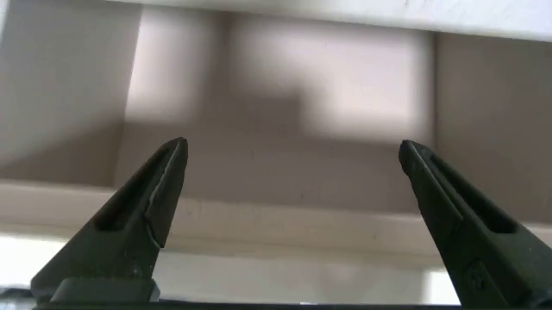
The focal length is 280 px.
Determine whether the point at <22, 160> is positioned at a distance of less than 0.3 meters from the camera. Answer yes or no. yes
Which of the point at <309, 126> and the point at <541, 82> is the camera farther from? The more distant is the point at <309, 126>.
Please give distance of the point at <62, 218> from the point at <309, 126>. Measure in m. roughly 0.214 meters
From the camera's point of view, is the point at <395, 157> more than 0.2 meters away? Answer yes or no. yes
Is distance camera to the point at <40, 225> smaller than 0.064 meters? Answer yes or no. no
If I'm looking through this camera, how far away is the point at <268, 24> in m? Estimated at 0.296 meters.
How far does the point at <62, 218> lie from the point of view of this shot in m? 0.121 meters, roughly.
